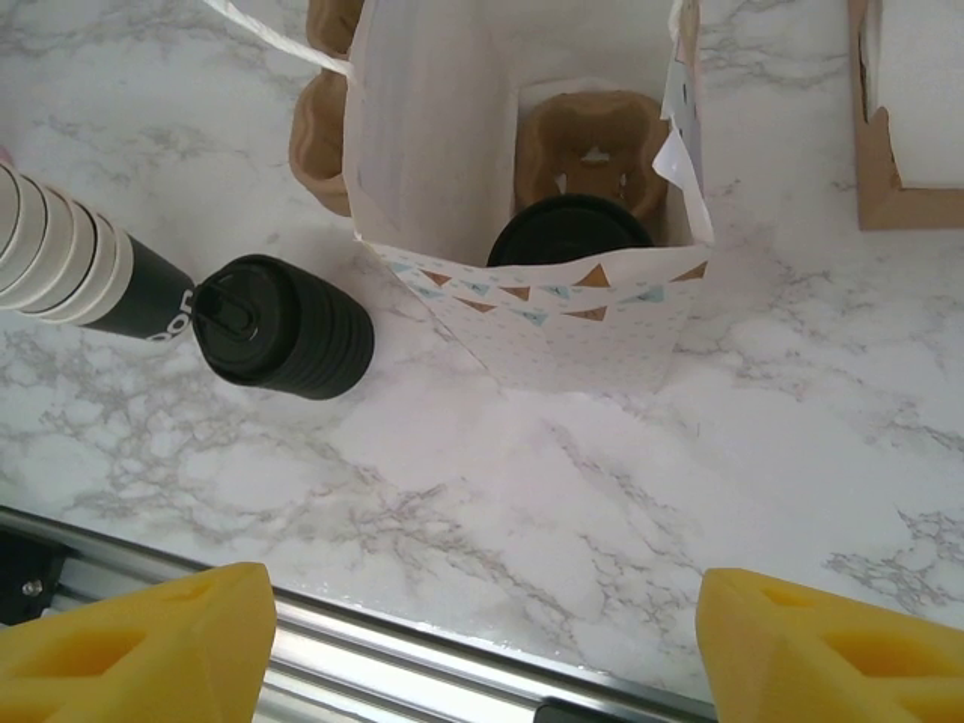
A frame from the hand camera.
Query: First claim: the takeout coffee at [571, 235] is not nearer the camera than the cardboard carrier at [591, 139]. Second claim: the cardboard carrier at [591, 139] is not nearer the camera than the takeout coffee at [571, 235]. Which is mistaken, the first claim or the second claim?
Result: the first claim
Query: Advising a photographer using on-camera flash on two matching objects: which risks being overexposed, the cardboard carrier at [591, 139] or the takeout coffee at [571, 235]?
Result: the takeout coffee
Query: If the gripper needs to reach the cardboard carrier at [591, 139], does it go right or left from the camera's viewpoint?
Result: right
